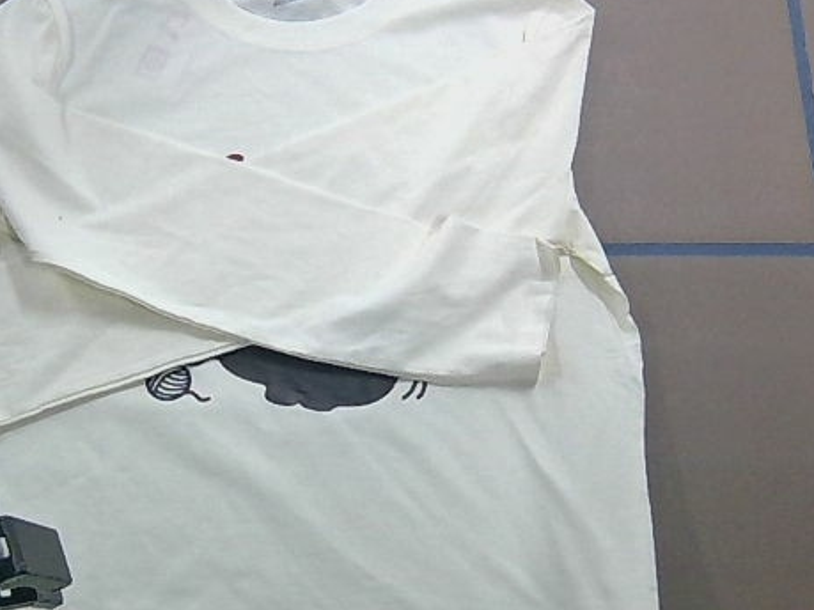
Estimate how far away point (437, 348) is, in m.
0.86
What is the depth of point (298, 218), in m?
0.90
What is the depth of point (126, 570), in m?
0.81
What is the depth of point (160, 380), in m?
0.86
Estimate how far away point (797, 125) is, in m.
0.94
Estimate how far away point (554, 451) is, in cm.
84.6
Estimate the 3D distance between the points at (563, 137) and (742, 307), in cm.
18.1
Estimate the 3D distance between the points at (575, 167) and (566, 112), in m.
0.04
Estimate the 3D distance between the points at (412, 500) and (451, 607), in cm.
7.6
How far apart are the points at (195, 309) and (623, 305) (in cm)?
30.3
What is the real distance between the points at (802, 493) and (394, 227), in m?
0.34
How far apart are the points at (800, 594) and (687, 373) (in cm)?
16.6
